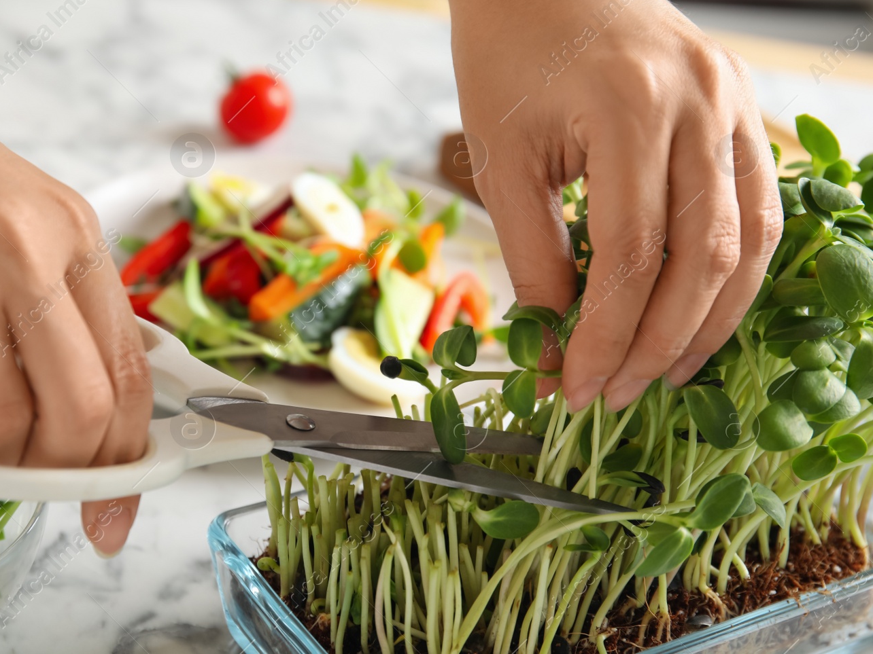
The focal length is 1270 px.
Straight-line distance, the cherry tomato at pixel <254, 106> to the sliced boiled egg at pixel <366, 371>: 23.4 centimeters.
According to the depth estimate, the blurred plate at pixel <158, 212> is 64.7 centimeters from the camera.
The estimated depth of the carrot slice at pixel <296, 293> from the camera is 57.8 centimeters.
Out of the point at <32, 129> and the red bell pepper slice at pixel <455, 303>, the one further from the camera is the point at <32, 129>.
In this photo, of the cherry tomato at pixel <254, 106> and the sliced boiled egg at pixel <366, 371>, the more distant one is the cherry tomato.
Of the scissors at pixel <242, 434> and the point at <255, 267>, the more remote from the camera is the point at <255, 267>.
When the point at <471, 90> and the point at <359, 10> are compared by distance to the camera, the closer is the point at <471, 90>.
